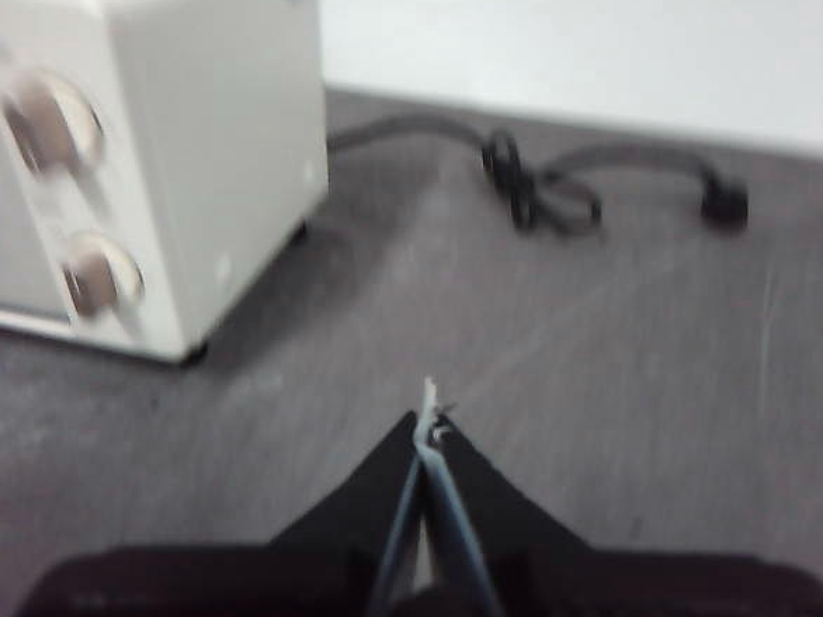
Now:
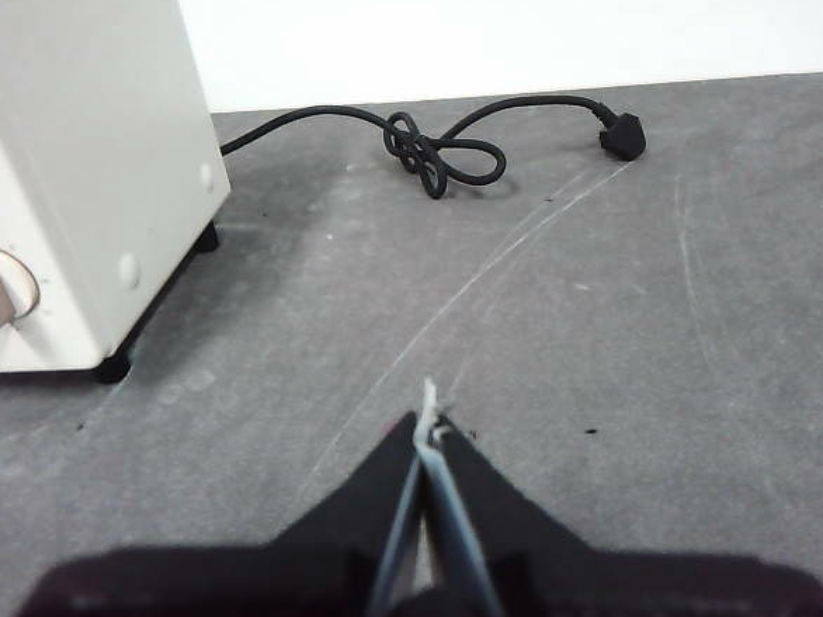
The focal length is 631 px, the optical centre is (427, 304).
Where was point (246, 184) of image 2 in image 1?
[341, 178]
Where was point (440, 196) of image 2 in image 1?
[527, 229]
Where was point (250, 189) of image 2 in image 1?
[344, 183]
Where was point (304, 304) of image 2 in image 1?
[376, 319]
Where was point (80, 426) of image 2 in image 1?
[154, 407]
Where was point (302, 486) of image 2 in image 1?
hidden
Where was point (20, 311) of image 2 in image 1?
[120, 294]
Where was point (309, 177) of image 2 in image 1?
[401, 182]
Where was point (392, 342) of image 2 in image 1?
[456, 379]
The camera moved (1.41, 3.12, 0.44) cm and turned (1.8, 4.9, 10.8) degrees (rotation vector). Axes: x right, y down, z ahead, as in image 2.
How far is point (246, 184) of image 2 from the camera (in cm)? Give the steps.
In image 1: (341, 178)
Lens distortion: small
Corrected for the turn = (341, 178) rotated by (-1.8, -4.9, -10.8) degrees = (266, 220)
Parallax in y = 220 - 184 = 36 px
Pixels from centre = 220 - 304 = -84 px
Depth = (focal length · move down - pixels from centre · move ahead) / parallax = (631 · 3.12 - (-84) · 0.44) / 36 = (1968.72 - (-36.96)) / 36 = 2005.68 / 36 = 55.7 cm
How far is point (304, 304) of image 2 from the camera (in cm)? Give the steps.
In image 1: (376, 319)
Lens distortion: small
Corrected for the turn = (376, 319) rotated by (-1.8, -4.9, -10.8) degrees = (327, 354)
Parallax in y = 354 - 304 = 50 px
Pixels from centre = 354 - 304 = 50 px
Depth = (focal length · move down - pixels from centre · move ahead) / parallax = (631 · 3.12 - 50 · 0.44) / 50 = (1968.72 - 22) / 50 = 1946.72 / 50 = 38.9 cm
